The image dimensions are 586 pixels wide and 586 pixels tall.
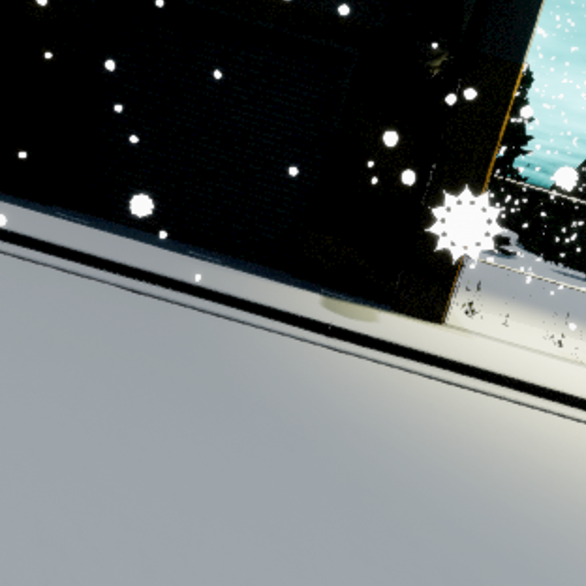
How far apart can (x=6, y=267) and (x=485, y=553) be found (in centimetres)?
686

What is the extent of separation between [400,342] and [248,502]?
4.98 m

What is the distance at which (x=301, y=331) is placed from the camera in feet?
29.4

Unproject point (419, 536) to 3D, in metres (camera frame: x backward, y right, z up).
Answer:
(-4.65, 0.98, -1.82)

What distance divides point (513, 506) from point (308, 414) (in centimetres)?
212

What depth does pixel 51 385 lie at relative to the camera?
5439 mm

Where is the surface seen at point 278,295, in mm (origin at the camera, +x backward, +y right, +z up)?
(-9937, -195, -17)

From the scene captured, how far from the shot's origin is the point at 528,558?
4.72 meters

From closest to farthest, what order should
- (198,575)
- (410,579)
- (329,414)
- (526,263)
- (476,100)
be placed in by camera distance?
(198,575) < (410,579) < (329,414) < (476,100) < (526,263)

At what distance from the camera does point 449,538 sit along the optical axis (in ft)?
15.5

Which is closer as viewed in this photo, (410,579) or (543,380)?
(410,579)

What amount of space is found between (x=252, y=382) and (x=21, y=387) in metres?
2.33

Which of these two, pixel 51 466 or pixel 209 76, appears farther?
pixel 209 76

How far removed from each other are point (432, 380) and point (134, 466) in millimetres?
5131

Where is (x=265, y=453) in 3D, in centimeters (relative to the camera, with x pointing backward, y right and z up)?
(-526, -21, -134)

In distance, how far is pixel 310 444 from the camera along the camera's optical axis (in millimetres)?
5661

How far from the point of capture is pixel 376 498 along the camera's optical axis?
197 inches

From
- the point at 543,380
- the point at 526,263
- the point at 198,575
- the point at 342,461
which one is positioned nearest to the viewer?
the point at 198,575

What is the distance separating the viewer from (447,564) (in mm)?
4388

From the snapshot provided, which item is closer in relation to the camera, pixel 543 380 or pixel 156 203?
pixel 543 380

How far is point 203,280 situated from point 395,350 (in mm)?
3090

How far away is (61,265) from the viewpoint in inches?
351

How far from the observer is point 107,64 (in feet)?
35.4
